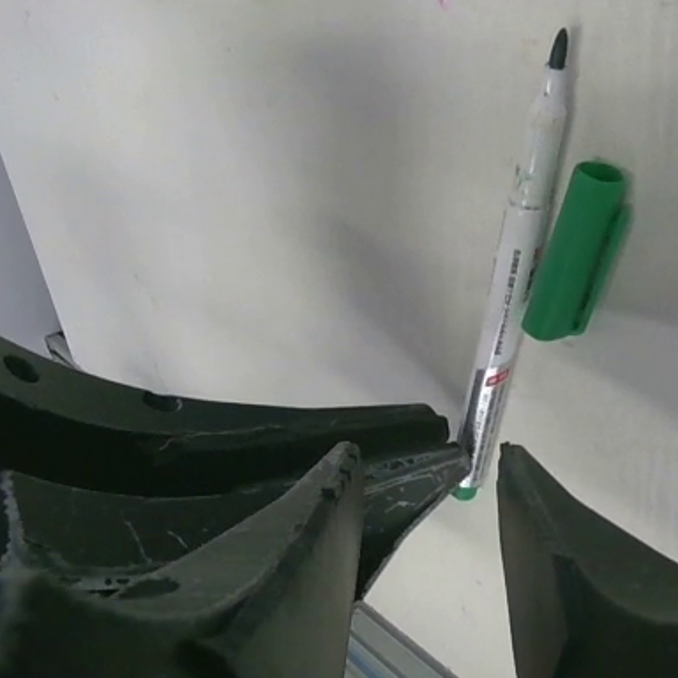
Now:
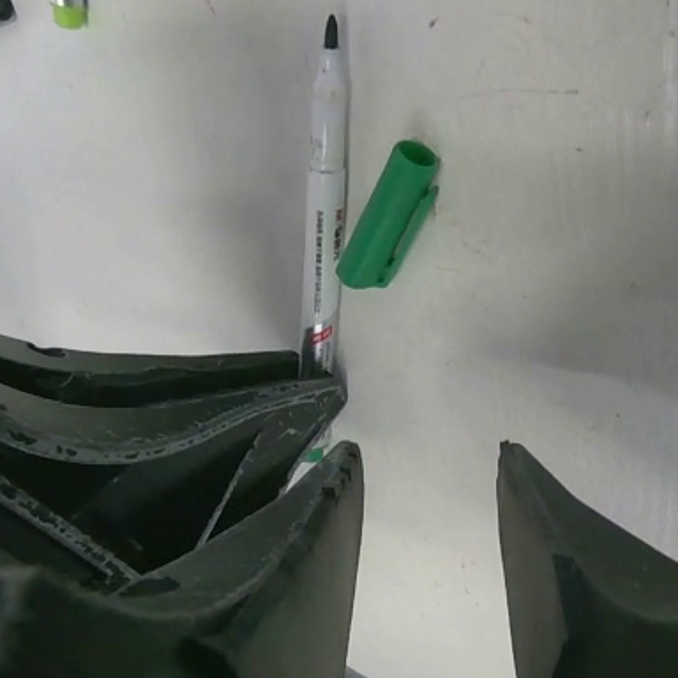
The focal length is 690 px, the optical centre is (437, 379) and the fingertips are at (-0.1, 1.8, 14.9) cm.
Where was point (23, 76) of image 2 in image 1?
[170, 28]
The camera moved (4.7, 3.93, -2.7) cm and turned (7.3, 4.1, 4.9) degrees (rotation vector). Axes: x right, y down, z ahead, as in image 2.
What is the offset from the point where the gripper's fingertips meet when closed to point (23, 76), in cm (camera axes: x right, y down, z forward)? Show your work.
Same point in image 1: (170, 28)
Lens distortion: small
Without the rotation = (170, 28) rotated by (-7.3, -4.1, -4.9) degrees = (102, 148)
Shift in x = 102 - 23 = 79 px
Pixels from centre = 102 - 437 = -335 px
Depth = (focal length * move right - pixels from centre * move ahead) / shift = (690 * 4.7 - (-335) * (-2.7)) / 79 = (3243 - 904.5) / 79 = 2338.5 / 79 = 29.6 cm
Right of the camera: about -18.0 cm
Down from the camera: about -13.2 cm
From the fingertips = (right, down, depth) - fingertips = (-18.0, -13.2, 29.6) - (-0.1, 1.8, 14.9) = (-17.9, -15.0, 14.7) cm
Between the fingers? no
